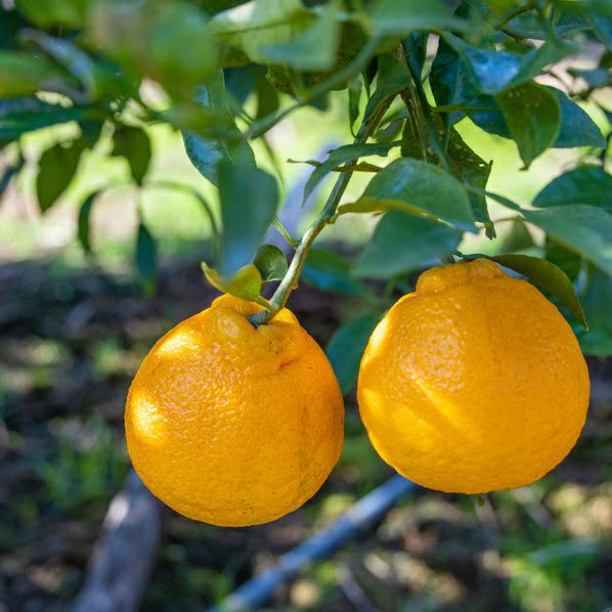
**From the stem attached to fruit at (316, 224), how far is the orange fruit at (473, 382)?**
Roughly 3.7 inches in a straight line.

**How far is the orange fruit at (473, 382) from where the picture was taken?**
That's 20.2 inches.

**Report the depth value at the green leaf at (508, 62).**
Close to 18.6 inches.

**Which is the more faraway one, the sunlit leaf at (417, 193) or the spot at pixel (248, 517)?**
I think the spot at pixel (248, 517).

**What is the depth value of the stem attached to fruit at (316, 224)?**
The stem attached to fruit at (316, 224) sits about 20.4 inches away.

